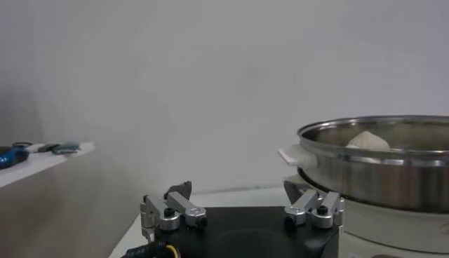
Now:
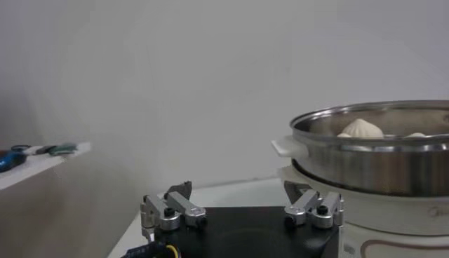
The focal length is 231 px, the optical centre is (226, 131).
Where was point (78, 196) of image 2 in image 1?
[77, 196]
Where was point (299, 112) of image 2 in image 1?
[306, 122]
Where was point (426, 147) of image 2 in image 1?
[437, 162]
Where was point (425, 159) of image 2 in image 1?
[436, 174]
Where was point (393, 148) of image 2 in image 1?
[403, 161]
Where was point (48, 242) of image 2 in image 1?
[44, 241]
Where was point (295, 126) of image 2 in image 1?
[303, 135]
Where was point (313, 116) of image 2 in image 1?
[321, 126]
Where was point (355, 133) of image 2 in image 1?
[362, 145]
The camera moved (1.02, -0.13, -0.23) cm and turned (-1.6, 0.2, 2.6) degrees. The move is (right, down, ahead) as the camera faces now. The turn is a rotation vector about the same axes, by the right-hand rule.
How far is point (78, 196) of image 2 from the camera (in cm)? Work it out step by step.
Match in image 1: (77, 196)
Lens distortion: small
Corrected for the turn = (77, 196) rotated by (1.6, -0.2, -2.6) degrees = (80, 196)
Shift in x = 80 − 78 = 2 px, too small to triangulate
Depth by eye ≈ 75.8 cm
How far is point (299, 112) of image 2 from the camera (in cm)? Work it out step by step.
Match in image 1: (306, 122)
Lens distortion: small
Corrected for the turn = (306, 122) rotated by (1.6, -0.2, -2.6) degrees = (305, 112)
Shift in x = 305 − 299 = 6 px, too small to triangulate
Depth by eye ≈ 68.7 cm
